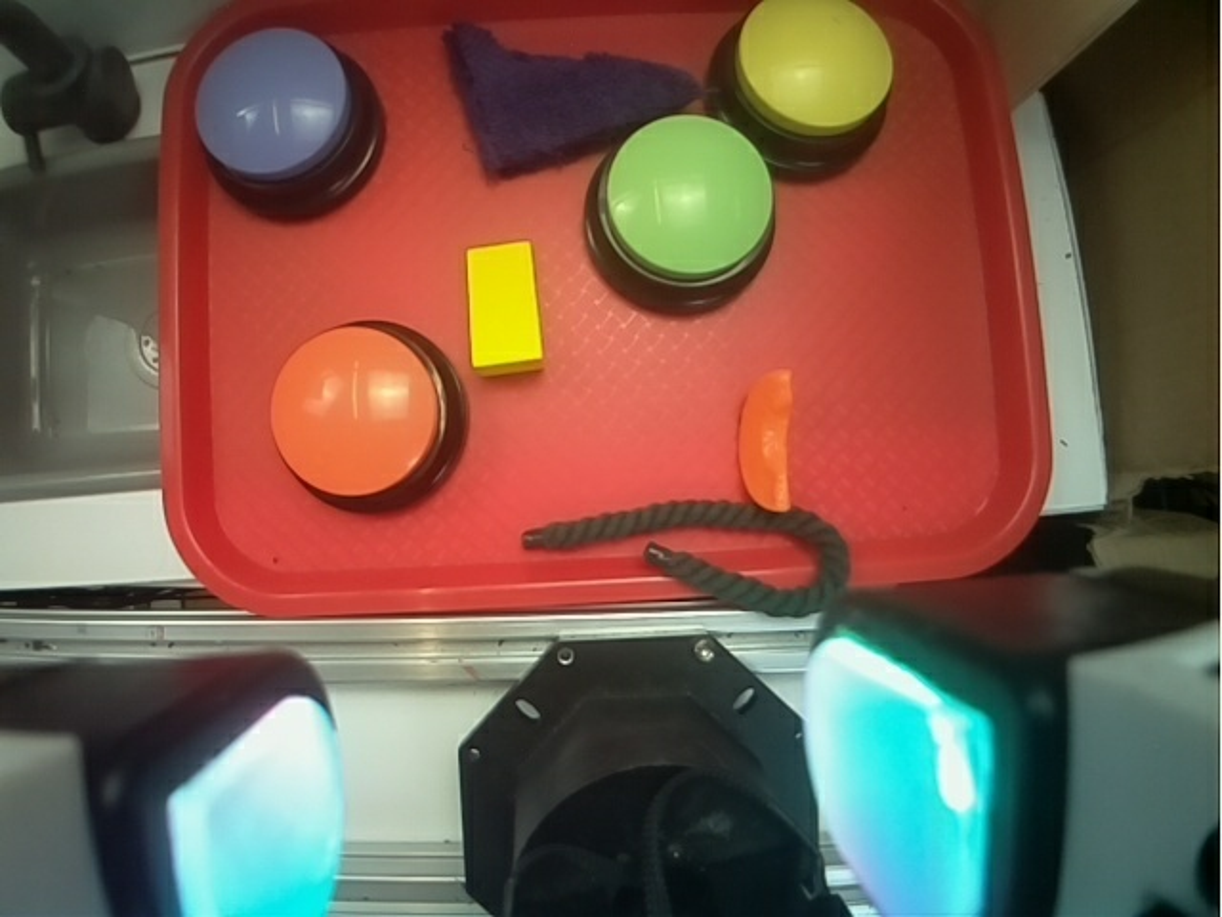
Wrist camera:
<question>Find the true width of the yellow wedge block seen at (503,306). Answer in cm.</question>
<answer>3.1 cm.</answer>
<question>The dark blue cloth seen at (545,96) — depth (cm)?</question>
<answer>27.7 cm.</answer>
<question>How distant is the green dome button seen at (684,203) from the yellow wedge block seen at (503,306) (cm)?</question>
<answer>8.7 cm.</answer>
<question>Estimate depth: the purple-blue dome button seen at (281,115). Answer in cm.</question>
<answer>26.1 cm.</answer>
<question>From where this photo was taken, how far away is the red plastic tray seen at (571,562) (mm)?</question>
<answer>278 mm.</answer>
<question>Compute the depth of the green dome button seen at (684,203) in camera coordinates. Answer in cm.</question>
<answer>25.3 cm.</answer>
